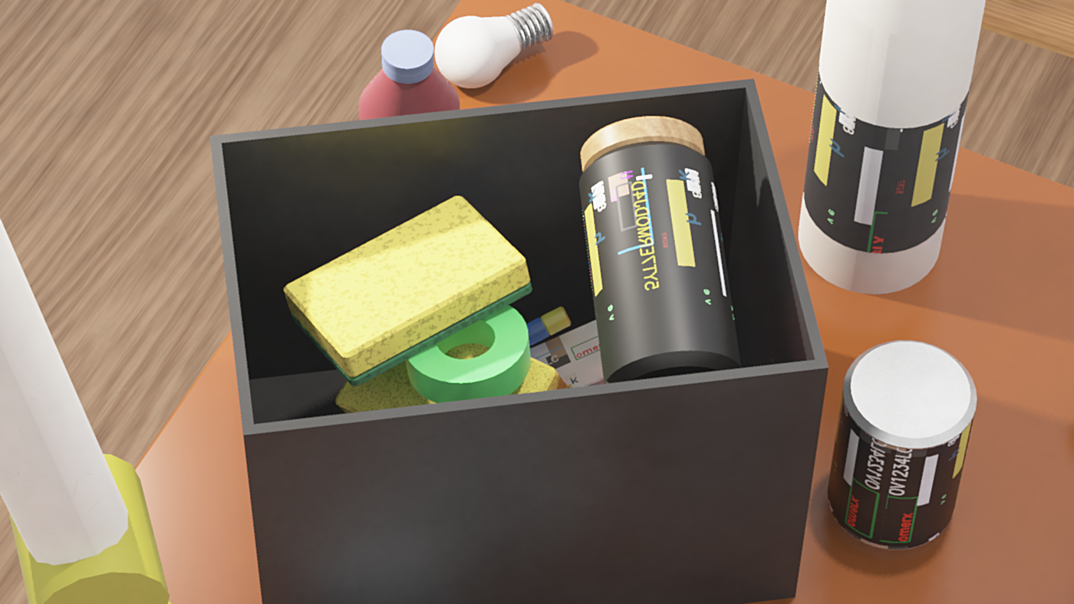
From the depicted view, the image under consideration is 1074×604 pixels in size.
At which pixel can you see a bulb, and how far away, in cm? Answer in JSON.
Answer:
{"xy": [489, 44], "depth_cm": 195.5}

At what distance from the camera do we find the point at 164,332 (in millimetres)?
3026

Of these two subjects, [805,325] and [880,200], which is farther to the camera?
[880,200]

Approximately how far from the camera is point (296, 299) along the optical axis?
1.663 meters

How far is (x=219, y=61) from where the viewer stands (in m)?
3.244

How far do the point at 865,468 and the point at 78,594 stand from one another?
0.446 m

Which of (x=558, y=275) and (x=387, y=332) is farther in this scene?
(x=558, y=275)

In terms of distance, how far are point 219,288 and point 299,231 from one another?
133.6 cm

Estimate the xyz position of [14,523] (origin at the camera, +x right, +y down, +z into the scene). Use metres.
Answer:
(-0.272, 0.116, 1.609)

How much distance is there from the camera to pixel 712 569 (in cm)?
171.5

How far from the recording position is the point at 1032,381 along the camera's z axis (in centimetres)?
184.8

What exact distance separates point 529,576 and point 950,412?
24.9cm

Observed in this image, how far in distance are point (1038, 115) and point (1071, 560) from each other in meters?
1.497

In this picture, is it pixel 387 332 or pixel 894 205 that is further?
pixel 894 205

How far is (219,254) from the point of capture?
10.125ft

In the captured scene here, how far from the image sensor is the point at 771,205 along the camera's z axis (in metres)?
1.657

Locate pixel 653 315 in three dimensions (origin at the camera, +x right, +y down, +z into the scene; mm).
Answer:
(60, 7, 1592)

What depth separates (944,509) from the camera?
1.754 m
